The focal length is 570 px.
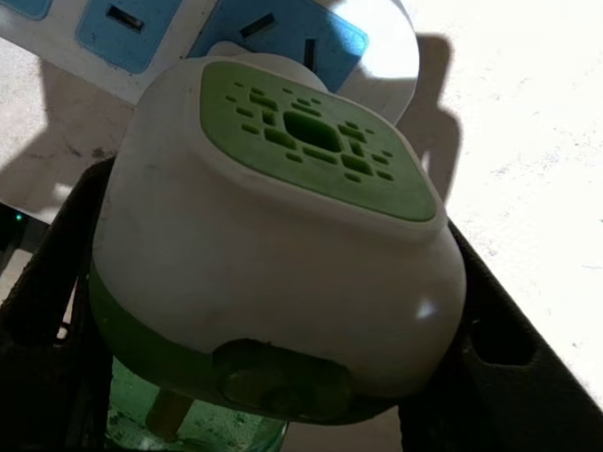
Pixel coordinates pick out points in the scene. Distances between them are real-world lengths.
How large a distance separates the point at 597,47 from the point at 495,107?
0.027 m

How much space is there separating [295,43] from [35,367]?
0.324 ft

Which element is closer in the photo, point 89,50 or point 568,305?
point 89,50

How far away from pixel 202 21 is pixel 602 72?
106 mm

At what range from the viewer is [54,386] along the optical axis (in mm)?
76

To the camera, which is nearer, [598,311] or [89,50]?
[89,50]

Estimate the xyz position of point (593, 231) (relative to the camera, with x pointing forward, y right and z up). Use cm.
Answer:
(19.2, 8.8, -0.1)

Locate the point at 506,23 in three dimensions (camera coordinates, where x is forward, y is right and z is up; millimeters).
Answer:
(155, 51, 52)

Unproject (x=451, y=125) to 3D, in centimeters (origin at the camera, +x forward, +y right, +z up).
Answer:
(17.1, 4.2, 2.9)

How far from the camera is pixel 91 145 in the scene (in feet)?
0.556

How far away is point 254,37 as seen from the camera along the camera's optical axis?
0.140 m

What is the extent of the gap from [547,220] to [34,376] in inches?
6.29

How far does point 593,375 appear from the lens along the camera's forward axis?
0.228 meters

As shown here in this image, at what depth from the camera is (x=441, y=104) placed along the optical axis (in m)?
0.167

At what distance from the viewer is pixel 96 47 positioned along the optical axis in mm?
137

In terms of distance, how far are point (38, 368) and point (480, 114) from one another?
0.445 ft

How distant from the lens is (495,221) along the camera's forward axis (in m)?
0.189

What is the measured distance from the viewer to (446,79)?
16.3 centimetres

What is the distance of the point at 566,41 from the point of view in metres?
0.158
